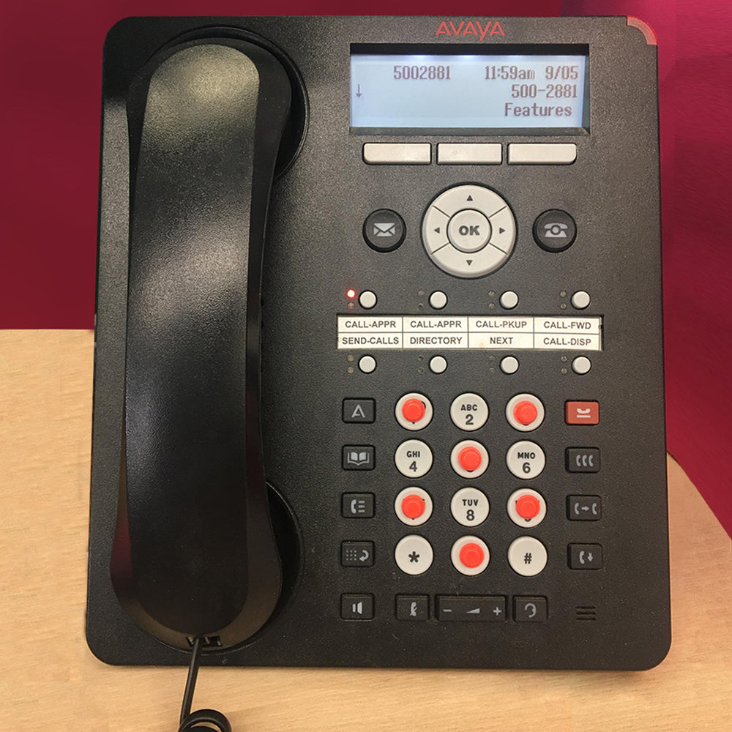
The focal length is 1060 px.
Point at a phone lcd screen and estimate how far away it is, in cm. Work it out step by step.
Pixel: (469, 90)
Opposite edges: (350, 90), (588, 94)
Size in pixels = √((588 − 350)² + (94 − 90)²) = 238 px
Real size ≈ 8.3 cm
Depth = focal length × real size / size in pixels = 1060 × 8.3 / 238 = 37.0 cm
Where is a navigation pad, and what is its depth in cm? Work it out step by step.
Pixel: (468, 230)
Opposite edges: (421, 230), (515, 232)
Size in pixels = √((515 − 421)² + (232 − 230)²) = 94 px
Real size ≈ 3.2 cm
Depth = focal length × real size / size in pixels = 1060 × 3.2 / 94 = 36.1 cm
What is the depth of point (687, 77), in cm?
48.0
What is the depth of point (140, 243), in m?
0.335
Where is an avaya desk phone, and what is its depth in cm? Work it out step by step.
Pixel: (381, 347)
Opposite edges: (372, 17), (386, 663)
Size in pixels = √((386 − 372)² + (663 − 17)²) = 646 px
Real size ≈ 21.7 cm
Depth = focal length × real size / size in pixels = 1060 × 21.7 / 646 = 35.6 cm
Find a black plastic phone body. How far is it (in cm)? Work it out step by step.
Pixel: (403, 290)
Opposite edges: (386, 17), (460, 663)
Size in pixels = √((460 − 386)² + (663 − 17)²) = 650 px
Real size ≈ 22.0 cm
Depth = focal length × real size / size in pixels = 1060 × 22.0 / 650 = 35.9 cm
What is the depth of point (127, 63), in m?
0.372
